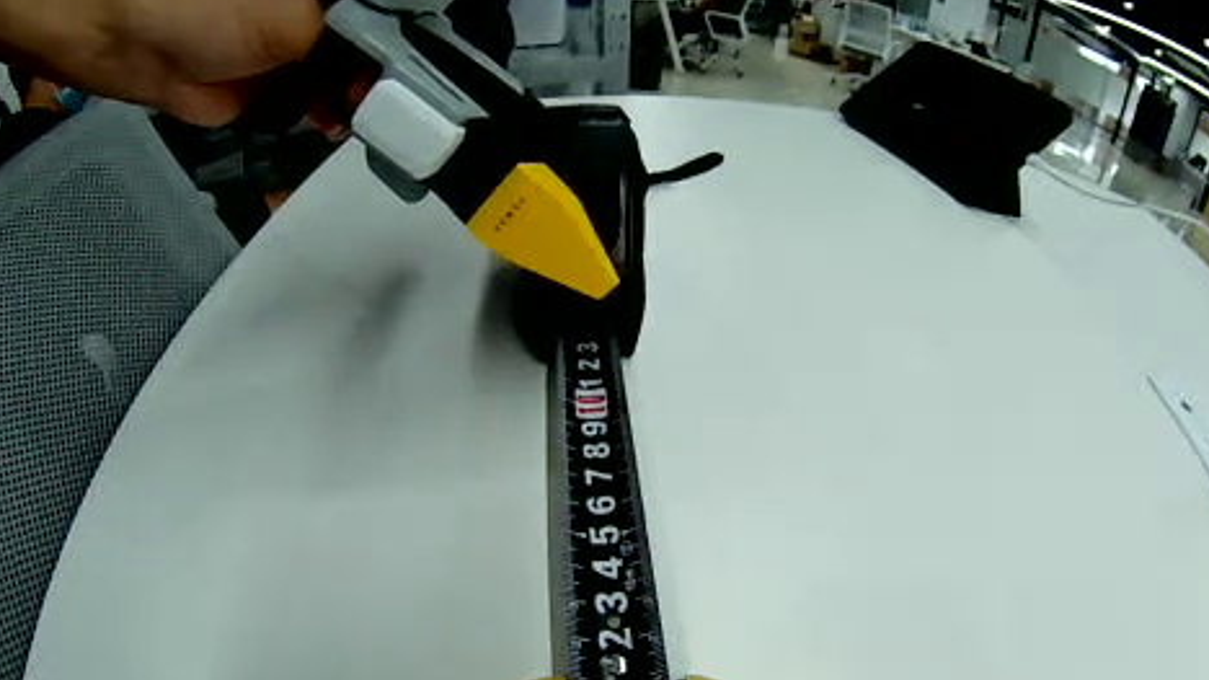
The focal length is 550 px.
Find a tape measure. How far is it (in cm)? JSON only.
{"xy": [610, 645], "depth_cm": 11.6}
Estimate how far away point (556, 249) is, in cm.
16.8
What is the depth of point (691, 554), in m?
0.158
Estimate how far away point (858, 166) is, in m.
0.399
